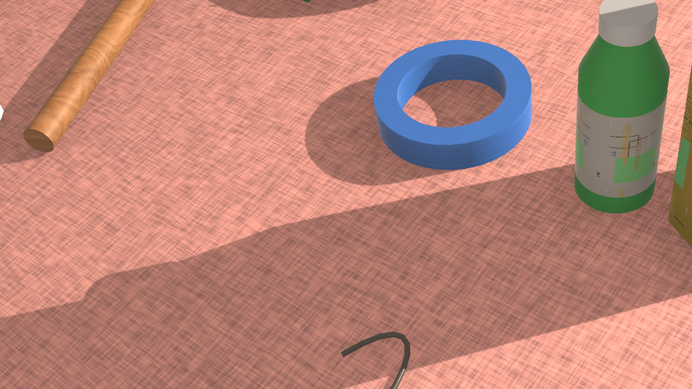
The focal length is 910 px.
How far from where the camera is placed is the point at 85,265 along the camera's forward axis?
1.999 ft

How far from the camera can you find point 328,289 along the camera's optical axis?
22.19 inches

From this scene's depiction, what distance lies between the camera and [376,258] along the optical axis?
0.574m

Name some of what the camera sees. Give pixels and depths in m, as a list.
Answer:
- bottle (621, 109): 0.505 m

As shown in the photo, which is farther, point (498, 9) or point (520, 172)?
point (498, 9)

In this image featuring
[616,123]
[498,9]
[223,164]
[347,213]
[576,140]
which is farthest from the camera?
[498,9]

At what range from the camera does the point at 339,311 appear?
55.1 centimetres

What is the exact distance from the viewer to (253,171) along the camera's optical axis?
2.115 feet

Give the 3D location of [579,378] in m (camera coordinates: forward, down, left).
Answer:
(0.496, 0.100, -0.127)

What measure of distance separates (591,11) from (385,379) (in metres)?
0.354

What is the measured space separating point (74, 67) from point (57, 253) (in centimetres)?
17.2

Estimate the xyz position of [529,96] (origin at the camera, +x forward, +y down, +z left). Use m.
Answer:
(0.617, -0.067, -0.124)

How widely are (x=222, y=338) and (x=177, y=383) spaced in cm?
3.8

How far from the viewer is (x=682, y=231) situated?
0.545m

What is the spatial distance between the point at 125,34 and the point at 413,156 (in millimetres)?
289

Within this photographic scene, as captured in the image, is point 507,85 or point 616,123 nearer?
point 616,123

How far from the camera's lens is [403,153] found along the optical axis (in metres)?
0.624

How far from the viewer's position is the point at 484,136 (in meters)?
0.598
